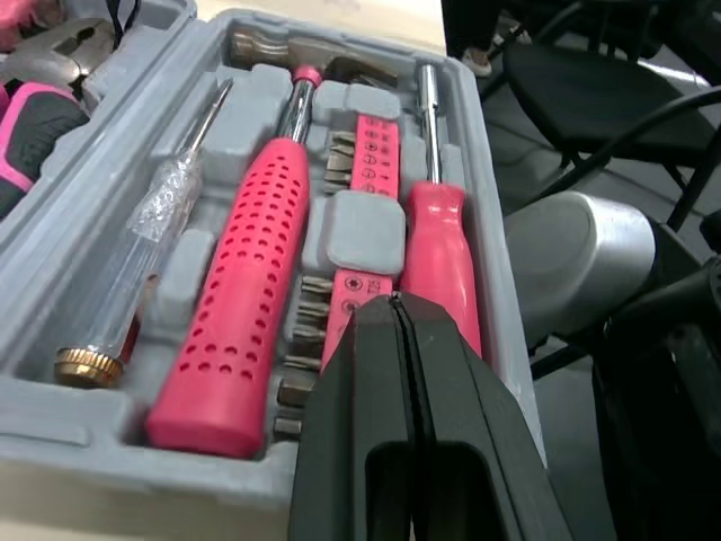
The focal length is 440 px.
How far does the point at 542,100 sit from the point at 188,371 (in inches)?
39.91

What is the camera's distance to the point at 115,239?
0.115 metres

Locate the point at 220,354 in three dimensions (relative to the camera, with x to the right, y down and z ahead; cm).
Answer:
(-3.1, 1.8, 9.7)

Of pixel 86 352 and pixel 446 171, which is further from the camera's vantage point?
pixel 446 171

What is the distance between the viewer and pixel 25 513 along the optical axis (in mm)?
82

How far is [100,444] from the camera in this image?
0.280ft

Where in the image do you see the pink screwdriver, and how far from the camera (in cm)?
(442, 254), 12.7 cm

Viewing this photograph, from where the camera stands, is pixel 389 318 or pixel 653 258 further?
pixel 653 258

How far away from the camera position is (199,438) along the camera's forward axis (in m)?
0.087

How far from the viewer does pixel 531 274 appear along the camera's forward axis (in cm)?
27.1

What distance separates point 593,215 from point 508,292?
0.163 m

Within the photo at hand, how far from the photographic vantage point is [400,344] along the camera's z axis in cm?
7.1

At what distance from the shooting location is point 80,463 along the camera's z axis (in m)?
0.082

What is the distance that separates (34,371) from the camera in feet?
0.300

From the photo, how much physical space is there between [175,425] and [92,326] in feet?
0.109

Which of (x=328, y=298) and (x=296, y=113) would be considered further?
(x=296, y=113)

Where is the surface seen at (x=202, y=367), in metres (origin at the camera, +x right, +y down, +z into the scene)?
(-0.035, 0.021, 0.096)

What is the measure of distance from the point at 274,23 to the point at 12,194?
0.422ft
